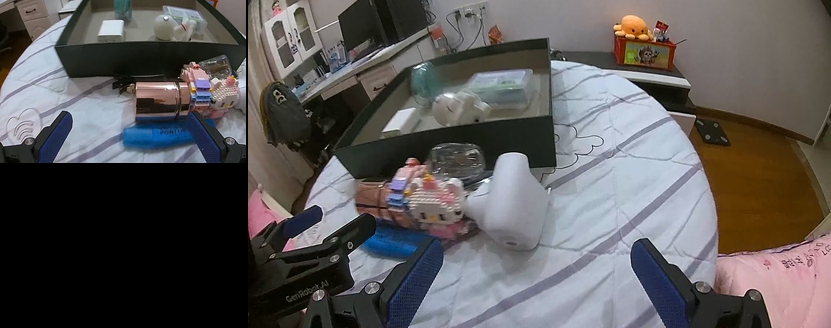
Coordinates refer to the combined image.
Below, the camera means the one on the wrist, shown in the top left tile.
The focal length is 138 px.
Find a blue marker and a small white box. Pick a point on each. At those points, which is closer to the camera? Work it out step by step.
Blue marker: pixel (154, 135), depth ≈ 11.9 cm
Small white box: pixel (111, 30), depth ≈ 21.4 cm
Compare the depths: 11.9 < 21.4
Closer to the camera: blue marker
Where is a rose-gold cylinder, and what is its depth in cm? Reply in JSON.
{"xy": [160, 102], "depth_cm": 11.8}
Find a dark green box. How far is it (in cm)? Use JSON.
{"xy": [149, 57], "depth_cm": 16.0}
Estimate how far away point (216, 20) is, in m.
0.23
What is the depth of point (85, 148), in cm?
11.9
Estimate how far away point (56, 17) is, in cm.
99.8
